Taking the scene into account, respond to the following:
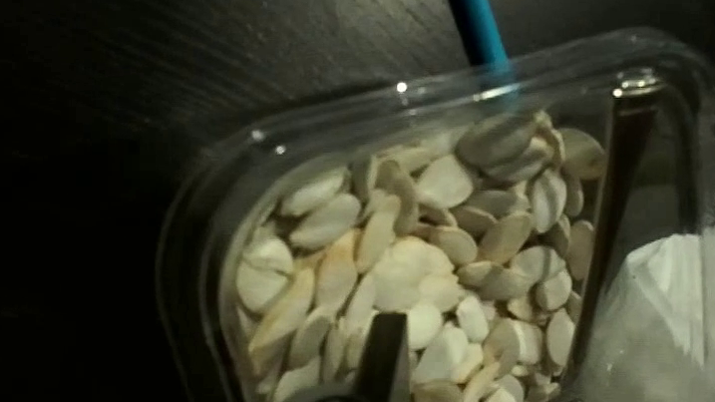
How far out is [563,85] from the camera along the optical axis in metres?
0.164

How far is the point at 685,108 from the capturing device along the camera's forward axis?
173 millimetres

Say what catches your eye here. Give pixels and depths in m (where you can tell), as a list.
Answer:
- spoon (612, 184): 0.174 m
- tray (403, 91)

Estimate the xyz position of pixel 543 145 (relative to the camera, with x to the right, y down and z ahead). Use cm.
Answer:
(4.9, -1.5, 19.0)

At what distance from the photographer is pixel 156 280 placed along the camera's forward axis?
190 millimetres

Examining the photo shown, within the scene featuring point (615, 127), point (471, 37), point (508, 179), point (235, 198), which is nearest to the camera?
point (235, 198)

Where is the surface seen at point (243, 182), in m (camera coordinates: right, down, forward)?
(-0.021, -0.003, 0.147)

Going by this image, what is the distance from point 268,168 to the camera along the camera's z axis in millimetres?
148

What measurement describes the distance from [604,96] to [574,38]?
7.7 cm

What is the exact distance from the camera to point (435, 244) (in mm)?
195

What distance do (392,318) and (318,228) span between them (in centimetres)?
2.6

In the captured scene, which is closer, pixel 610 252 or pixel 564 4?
pixel 610 252

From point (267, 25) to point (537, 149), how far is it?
0.075 meters

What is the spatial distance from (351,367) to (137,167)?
0.070m

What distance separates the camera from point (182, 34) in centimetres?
18.4

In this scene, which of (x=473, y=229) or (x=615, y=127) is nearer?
(x=615, y=127)

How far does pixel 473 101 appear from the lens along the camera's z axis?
0.568 feet

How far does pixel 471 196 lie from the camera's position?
194 millimetres
